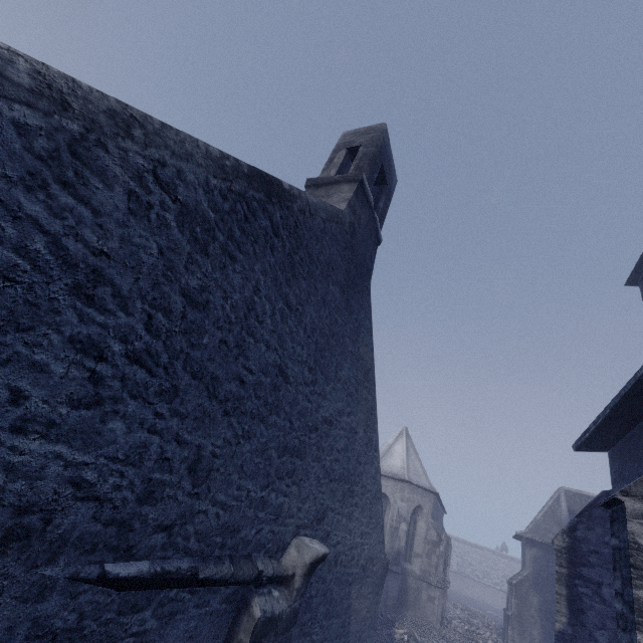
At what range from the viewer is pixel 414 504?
22672 millimetres

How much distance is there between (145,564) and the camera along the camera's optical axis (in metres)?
2.65

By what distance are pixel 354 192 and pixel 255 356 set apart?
422cm

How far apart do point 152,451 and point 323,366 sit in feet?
10.6

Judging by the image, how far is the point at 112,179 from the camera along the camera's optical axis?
2.14 meters

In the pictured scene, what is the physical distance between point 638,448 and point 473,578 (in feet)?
244

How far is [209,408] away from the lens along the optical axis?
3.16m

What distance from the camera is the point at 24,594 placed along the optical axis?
192 centimetres

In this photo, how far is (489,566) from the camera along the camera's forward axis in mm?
63094

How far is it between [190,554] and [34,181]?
335cm

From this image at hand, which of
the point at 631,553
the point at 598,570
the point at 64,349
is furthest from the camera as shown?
the point at 598,570

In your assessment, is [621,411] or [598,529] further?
[598,529]

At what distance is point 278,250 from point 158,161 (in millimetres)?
1754

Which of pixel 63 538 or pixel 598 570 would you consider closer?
pixel 63 538

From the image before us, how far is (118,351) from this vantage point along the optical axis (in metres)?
2.28

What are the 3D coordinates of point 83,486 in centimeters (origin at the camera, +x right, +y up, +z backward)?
(-160, -111, -216)

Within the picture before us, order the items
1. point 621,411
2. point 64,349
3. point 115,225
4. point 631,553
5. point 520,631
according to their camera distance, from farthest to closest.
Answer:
point 520,631 → point 621,411 → point 631,553 → point 115,225 → point 64,349

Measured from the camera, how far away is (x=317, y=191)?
694cm

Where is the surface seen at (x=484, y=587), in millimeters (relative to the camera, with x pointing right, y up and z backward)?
(30088, -48974, -59250)

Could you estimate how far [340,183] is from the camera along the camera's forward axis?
6809 millimetres

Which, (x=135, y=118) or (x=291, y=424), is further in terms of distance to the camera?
(x=291, y=424)

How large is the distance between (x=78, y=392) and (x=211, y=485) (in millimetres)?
1778

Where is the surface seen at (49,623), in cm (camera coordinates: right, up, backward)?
(-174, -194, -206)
